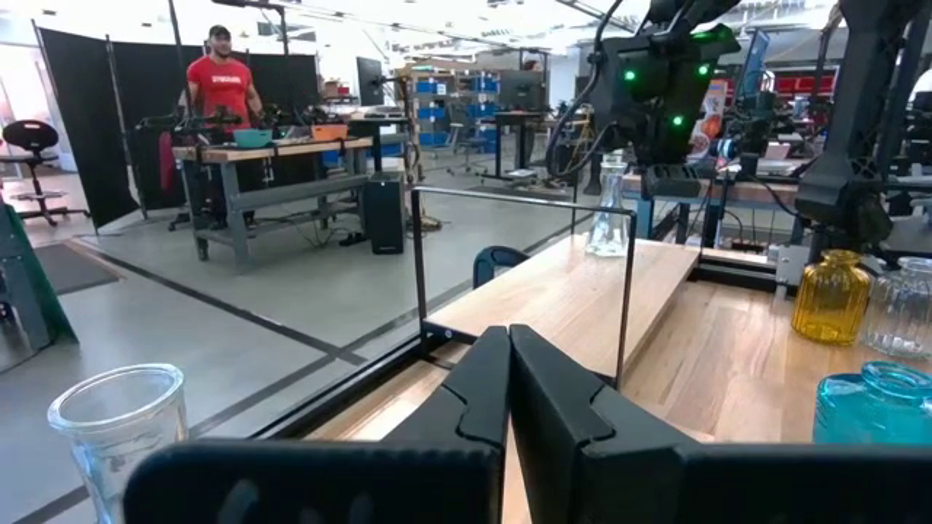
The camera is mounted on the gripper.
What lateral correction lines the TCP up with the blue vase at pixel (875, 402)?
Right: 236 mm.
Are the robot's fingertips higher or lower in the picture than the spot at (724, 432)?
Higher.
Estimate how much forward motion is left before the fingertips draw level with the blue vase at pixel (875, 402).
142 mm.
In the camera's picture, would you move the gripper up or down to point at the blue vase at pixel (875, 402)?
Down.
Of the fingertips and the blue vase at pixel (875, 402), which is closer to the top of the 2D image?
The fingertips.
